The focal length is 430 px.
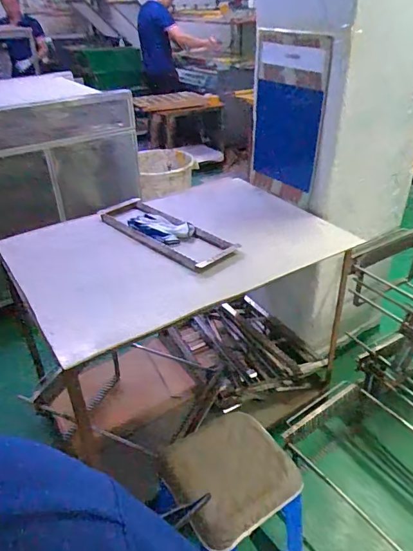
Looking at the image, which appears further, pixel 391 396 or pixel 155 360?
pixel 155 360

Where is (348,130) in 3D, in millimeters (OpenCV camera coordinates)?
(489, -498, 1485)

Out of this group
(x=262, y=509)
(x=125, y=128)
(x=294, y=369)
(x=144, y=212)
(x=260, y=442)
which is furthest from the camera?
(x=125, y=128)

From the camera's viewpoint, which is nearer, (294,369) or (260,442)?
(260,442)

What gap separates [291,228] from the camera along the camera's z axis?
1537 mm

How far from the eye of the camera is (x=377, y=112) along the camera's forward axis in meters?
1.466

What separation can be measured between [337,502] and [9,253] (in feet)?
4.669

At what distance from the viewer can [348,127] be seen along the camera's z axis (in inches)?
58.20

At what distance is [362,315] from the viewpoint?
1.917 meters

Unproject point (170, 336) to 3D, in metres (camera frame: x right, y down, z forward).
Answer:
(-0.172, 0.293, 2.086)

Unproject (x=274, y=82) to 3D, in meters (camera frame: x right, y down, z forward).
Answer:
(0.242, -0.691, 1.546)

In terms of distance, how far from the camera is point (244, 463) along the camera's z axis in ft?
4.087

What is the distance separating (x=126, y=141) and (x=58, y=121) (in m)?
0.385

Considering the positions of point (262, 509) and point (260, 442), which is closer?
point (262, 509)

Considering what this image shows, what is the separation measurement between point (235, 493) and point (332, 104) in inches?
47.86

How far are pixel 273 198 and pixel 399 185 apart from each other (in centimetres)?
50.8

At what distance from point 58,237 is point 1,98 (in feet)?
4.115

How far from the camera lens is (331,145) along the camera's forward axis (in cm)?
152.0

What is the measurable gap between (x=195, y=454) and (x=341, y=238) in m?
0.807

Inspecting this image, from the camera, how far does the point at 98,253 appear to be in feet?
4.802

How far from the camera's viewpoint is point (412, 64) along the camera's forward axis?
4.680 feet

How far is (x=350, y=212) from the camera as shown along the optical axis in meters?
1.764

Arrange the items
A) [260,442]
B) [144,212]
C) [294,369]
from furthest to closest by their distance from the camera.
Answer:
[294,369] → [144,212] → [260,442]
